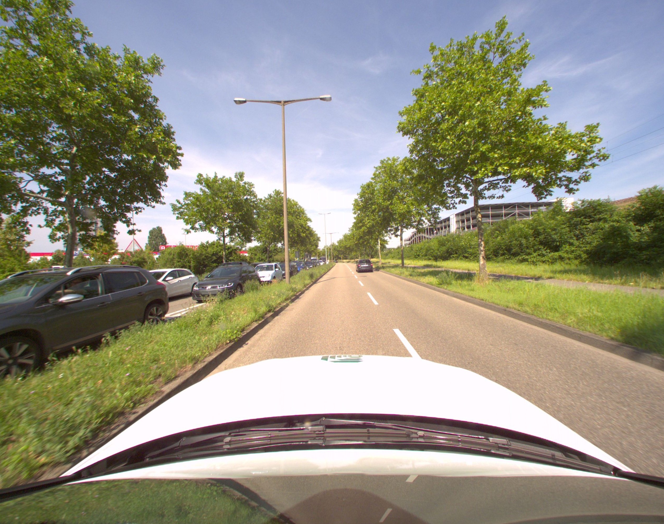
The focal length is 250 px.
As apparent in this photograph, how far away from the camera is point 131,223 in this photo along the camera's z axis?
1497 cm

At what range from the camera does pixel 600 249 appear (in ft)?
52.5

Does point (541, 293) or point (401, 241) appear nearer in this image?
point (541, 293)

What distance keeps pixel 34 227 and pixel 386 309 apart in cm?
1617

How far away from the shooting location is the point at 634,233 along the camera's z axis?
50.2 feet

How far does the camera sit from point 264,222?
39.5 meters

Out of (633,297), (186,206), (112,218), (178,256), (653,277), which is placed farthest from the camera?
(178,256)

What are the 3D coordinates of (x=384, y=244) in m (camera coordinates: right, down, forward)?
(12.04, -3.97, 57.39)

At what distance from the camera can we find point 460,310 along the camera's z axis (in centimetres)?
688

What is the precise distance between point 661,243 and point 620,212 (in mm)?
5567

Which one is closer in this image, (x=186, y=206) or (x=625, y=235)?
(x=625, y=235)

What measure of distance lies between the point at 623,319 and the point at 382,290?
776cm

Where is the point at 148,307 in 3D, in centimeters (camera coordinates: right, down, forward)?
(-415, 101, 587)

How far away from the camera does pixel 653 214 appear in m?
15.0

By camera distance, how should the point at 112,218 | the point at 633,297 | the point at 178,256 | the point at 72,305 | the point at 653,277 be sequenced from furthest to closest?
the point at 178,256 > the point at 112,218 > the point at 653,277 > the point at 633,297 > the point at 72,305

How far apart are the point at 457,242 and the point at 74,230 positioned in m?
39.7

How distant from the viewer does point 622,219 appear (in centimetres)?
1631

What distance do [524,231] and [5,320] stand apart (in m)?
29.2

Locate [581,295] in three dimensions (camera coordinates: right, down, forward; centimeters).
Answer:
(582, 77, 579)

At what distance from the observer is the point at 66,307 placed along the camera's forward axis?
4.21 meters

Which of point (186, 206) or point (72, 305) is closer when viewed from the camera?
point (72, 305)

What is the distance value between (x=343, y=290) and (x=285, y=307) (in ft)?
14.2

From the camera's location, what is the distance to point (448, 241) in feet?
148
